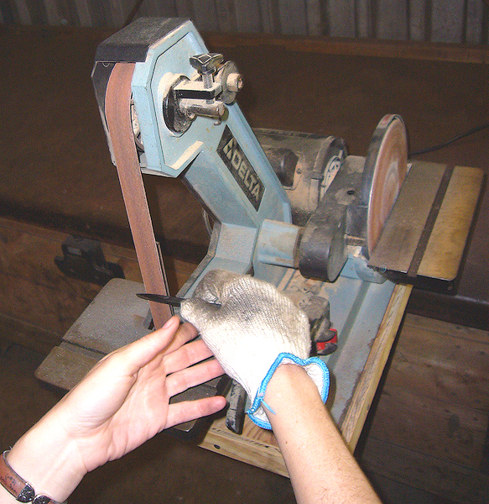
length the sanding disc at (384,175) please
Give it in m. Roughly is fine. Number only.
0.18
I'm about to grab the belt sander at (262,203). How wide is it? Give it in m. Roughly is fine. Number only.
0.48
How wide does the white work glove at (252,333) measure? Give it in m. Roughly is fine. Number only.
0.10
